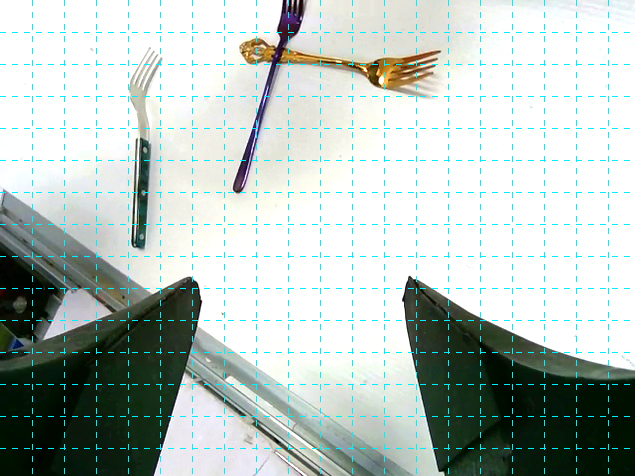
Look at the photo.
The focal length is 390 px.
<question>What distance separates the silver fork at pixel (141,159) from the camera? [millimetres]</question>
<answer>406 millimetres</answer>
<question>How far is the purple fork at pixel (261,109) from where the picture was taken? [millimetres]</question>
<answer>369 millimetres</answer>
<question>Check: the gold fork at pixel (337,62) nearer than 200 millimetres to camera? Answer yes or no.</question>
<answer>No</answer>
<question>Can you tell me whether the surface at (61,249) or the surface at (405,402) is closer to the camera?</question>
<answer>The surface at (405,402)</answer>
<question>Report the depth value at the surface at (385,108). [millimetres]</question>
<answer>327 millimetres</answer>
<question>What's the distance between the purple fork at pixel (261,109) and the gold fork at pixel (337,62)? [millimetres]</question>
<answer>82 millimetres</answer>
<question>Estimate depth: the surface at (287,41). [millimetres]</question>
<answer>371 millimetres</answer>
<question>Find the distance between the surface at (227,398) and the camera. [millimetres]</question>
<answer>351 millimetres</answer>
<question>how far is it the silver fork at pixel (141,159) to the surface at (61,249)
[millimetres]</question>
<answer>162 millimetres</answer>
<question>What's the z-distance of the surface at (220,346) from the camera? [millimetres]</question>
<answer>355 millimetres</answer>
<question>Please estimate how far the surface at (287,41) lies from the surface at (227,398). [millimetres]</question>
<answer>339 millimetres</answer>
